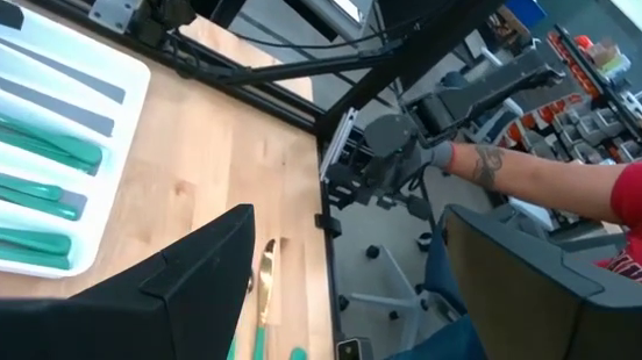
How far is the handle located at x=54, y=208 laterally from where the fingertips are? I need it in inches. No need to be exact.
That's 12in left.
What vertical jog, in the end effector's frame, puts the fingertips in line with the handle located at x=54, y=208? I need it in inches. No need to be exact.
It's 5in down.
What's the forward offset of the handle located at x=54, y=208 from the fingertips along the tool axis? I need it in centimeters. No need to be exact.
25cm from the fingertips.
